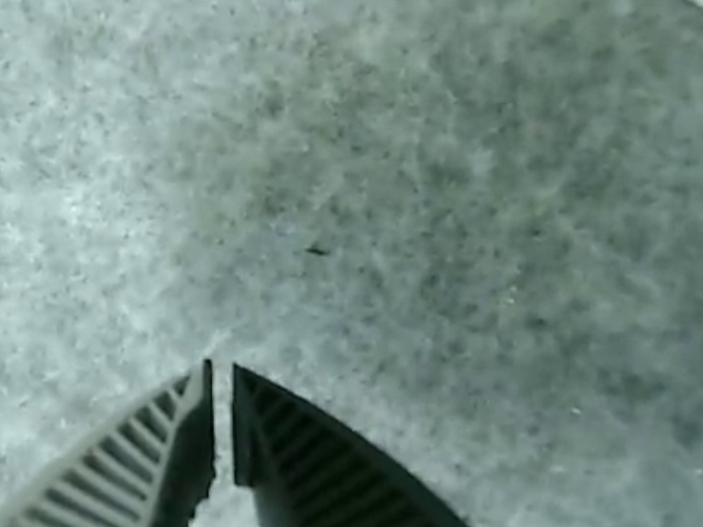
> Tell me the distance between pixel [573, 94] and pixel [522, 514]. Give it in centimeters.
approx 7.0 centimeters
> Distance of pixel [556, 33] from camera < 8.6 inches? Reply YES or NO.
YES
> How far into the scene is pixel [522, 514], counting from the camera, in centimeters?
Pixel [522, 514] sits about 13.4 centimeters away.
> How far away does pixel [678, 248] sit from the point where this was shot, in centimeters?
Estimated at 12.6 centimeters.
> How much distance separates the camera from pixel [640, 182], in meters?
It's roughly 0.126 meters from the lens.
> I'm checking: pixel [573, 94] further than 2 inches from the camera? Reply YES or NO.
YES
